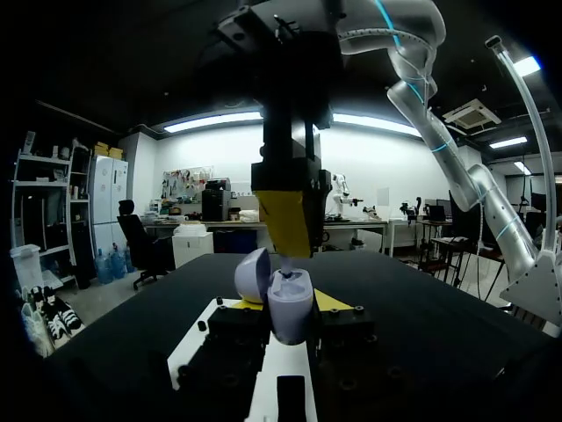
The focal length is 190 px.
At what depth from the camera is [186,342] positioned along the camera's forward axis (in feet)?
0.55

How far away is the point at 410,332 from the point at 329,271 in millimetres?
307

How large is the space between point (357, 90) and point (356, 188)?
1853 millimetres

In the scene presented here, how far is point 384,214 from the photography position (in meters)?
2.47

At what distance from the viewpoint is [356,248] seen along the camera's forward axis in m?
2.92

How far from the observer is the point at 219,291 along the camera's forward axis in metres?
0.35

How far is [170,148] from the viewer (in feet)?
9.80

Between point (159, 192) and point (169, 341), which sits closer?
point (169, 341)

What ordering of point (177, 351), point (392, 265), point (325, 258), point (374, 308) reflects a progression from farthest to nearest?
1. point (325, 258)
2. point (392, 265)
3. point (374, 308)
4. point (177, 351)

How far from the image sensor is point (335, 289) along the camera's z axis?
1.206 ft

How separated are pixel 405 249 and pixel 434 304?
3.62 meters

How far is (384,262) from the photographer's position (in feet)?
1.75

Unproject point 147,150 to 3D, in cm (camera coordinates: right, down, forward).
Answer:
(-298.6, -143.5, 268.2)

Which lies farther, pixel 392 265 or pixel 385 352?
pixel 392 265

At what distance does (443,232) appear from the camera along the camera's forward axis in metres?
2.69

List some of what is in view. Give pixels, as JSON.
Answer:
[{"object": "case", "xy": [288, 309]}]

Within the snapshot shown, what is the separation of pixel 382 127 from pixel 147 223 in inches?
173.10

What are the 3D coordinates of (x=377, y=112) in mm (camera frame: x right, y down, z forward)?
(1540, -2004, 2754)
